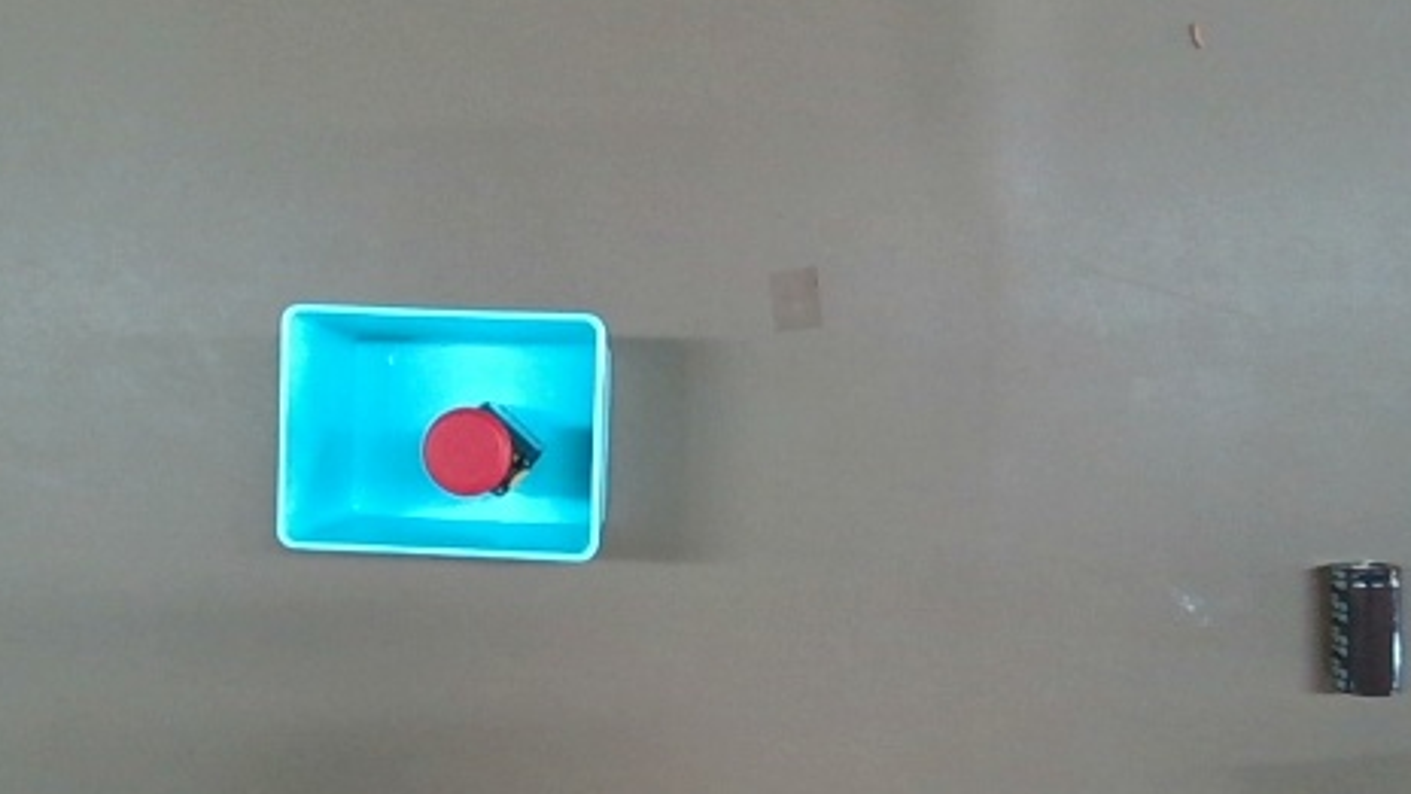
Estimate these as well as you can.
- How wide do my fingers need to spread to hold the button (millimetres)? Just the number.
= 42
- Depth reading at the button (millimetres)? Just the number.
= 502
